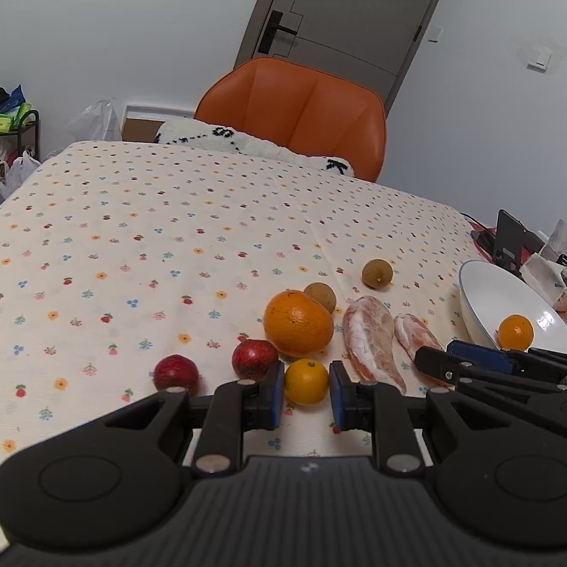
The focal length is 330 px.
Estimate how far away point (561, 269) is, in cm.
41.0
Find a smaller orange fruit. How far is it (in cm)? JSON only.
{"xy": [305, 377], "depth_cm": 15.1}
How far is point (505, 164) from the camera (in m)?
0.973
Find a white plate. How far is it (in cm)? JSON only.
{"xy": [492, 294], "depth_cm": 34.2}
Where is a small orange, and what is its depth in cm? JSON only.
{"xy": [516, 333], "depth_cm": 26.7}
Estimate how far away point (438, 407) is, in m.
0.086
